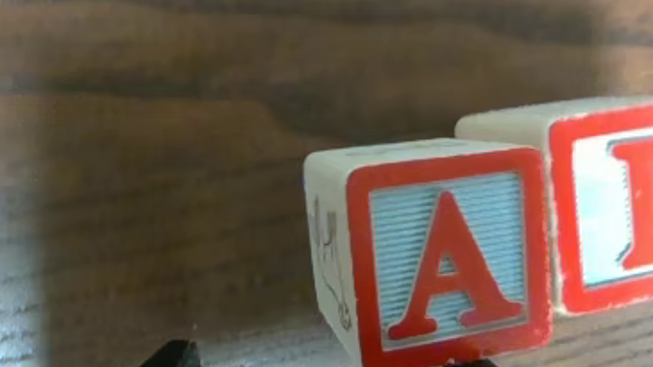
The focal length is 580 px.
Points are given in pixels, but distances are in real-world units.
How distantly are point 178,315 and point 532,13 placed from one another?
0.288 feet

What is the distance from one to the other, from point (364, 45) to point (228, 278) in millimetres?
49

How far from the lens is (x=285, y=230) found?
10.6cm

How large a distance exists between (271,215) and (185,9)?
1.53 inches

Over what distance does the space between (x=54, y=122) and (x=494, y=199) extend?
2.78 inches

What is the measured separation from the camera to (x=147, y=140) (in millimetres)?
99

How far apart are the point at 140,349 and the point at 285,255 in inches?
1.19

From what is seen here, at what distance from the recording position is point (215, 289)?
10.4 centimetres

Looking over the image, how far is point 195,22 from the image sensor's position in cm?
9.8

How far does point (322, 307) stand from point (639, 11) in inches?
3.44

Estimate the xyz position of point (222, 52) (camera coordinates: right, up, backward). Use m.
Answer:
(-0.018, 0.023, -0.100)

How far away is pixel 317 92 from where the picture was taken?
105 mm

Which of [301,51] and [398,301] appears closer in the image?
[398,301]

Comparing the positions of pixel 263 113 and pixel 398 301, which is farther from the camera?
pixel 263 113

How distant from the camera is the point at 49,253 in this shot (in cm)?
9.7

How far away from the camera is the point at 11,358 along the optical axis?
98 millimetres

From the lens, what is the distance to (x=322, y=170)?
89mm

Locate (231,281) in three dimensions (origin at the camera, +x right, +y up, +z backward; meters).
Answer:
(-0.017, -0.018, -0.105)

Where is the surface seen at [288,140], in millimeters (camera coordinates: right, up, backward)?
(-7, 8, -104)

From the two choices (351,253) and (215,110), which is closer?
(351,253)

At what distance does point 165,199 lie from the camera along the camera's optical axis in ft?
0.33
